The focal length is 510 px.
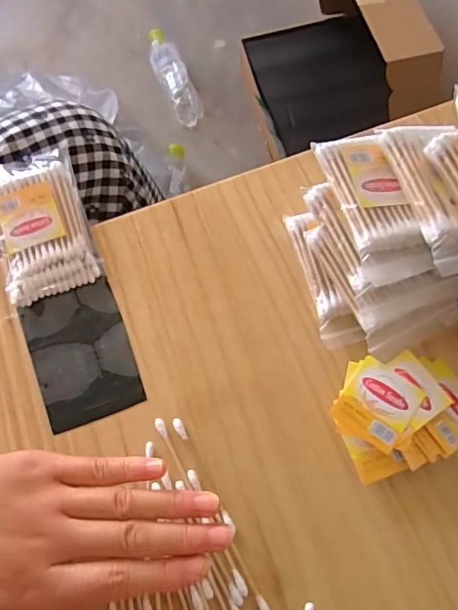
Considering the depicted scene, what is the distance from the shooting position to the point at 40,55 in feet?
3.579

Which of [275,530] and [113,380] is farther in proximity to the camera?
[113,380]

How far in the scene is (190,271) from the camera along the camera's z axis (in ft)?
1.126

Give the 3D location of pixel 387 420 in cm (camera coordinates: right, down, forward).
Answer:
(9.0, 6.6, 28.9)

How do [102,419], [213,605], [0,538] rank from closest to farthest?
[0,538]
[213,605]
[102,419]

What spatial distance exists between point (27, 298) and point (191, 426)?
5.33 inches

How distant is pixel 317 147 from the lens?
304 mm

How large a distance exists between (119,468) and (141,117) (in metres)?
0.891

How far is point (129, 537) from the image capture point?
0.247 meters

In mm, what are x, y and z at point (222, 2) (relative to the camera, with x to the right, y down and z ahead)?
(-14, -663, 1124)

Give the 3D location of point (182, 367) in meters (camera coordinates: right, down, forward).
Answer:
(-0.029, 0.040, 0.321)

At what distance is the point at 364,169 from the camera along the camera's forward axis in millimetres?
296

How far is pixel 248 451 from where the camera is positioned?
0.301 m

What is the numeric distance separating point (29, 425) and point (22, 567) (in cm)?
9.1

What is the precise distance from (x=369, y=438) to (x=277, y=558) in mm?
84

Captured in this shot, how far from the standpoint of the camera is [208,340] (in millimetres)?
327

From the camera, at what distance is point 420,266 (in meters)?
0.282

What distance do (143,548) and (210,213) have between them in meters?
0.218

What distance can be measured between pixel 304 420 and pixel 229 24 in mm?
1057

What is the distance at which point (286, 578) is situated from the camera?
27.8cm

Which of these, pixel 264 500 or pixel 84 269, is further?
pixel 84 269

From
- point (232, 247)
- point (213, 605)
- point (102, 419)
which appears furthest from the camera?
point (232, 247)

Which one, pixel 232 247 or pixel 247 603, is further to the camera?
pixel 232 247
